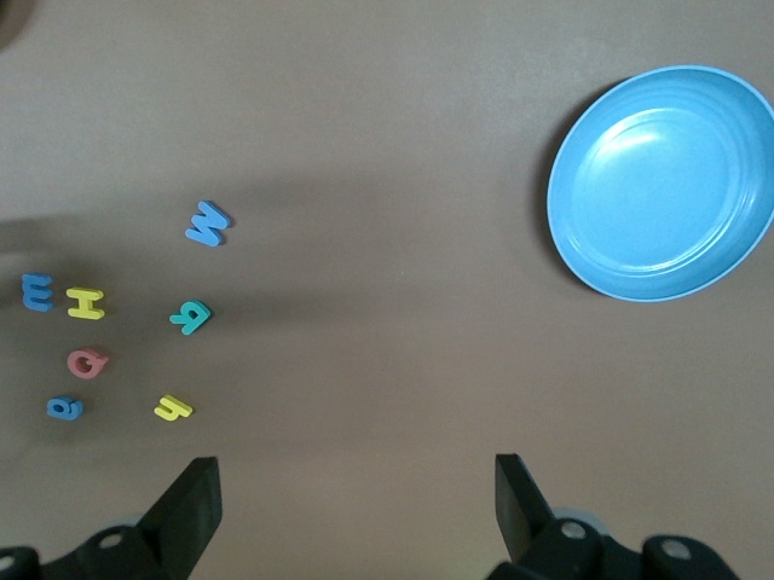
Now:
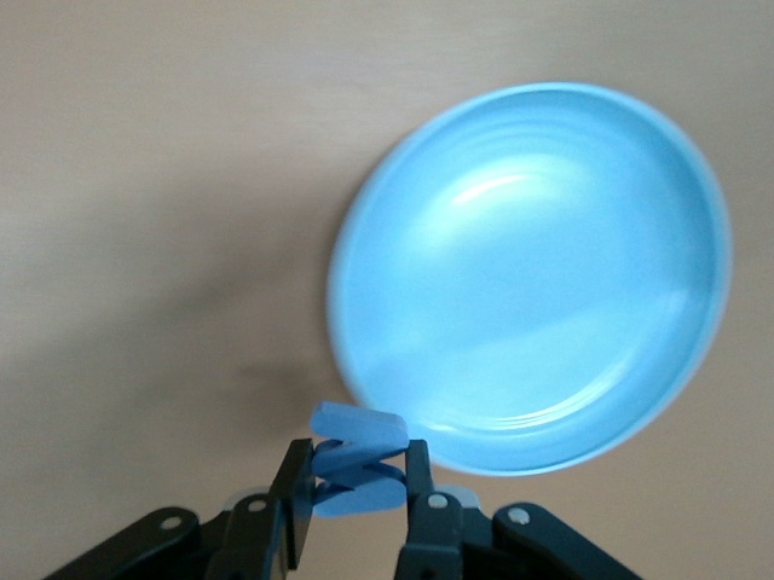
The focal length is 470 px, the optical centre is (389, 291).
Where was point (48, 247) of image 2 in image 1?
[416, 78]
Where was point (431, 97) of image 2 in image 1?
[646, 61]
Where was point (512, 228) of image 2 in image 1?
[661, 150]
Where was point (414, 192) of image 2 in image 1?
[618, 110]
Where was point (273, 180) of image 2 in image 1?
[545, 80]
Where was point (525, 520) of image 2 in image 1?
on the gripper
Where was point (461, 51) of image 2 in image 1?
[673, 40]
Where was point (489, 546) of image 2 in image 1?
on the gripper
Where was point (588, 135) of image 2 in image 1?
[726, 108]
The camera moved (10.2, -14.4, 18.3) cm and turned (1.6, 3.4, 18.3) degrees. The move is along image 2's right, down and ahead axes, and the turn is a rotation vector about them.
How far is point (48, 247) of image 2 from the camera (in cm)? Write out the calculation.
Match in image 1: (416, 78)
Lens distortion: small
With the camera's turn undone = (416, 78) rotated by (-1.6, -3.4, -18.3) degrees = (323, 100)
Shift in x = 323 - 48 = 275 px
Pixels from centre = 323 - 389 = -66 px
Depth = (focal length * move right - pixels from centre * move ahead) / shift = (470 * 10.2 - (-66) * 18.3) / 275 = (4794 - (-1207.8)) / 275 = 6001.8 / 275 = 21.8 cm
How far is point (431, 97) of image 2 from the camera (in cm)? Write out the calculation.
Match in image 1: (646, 61)
Lens distortion: small
With the camera's turn undone = (646, 61) rotated by (-1.6, -3.4, -18.3) degrees = (529, 21)
Shift in x = 529 - 431 = 98 px
Pixels from centre = 529 - 389 = 140 px
Depth = (focal length * move right - pixels from centre * move ahead) / shift = (470 * 10.2 - 140 * 18.3) / 98 = (4794 - 2562) / 98 = 2232 / 98 = 22.8 cm
